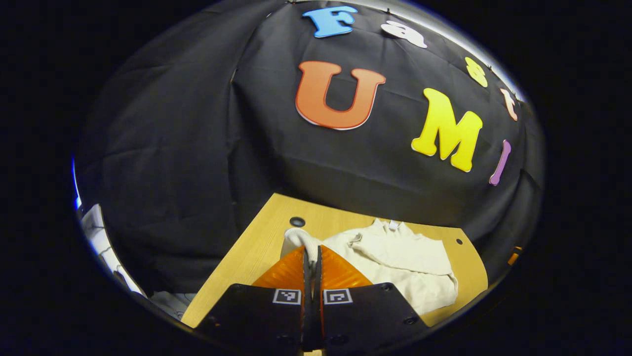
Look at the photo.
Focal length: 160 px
the surface at [360, 68] z distance from camera: 0.41 meters
lens-to-surface at [373, 149] distance: 0.51 meters
d(the surface at [414, 148], the surface at [316, 179]): 0.39 meters
straight-line distance the surface at [360, 68] to the surface at [421, 213]: 0.72 meters
depth reading for the surface at [316, 179]: 0.60 meters
the surface at [414, 148] range from camera: 0.46 meters
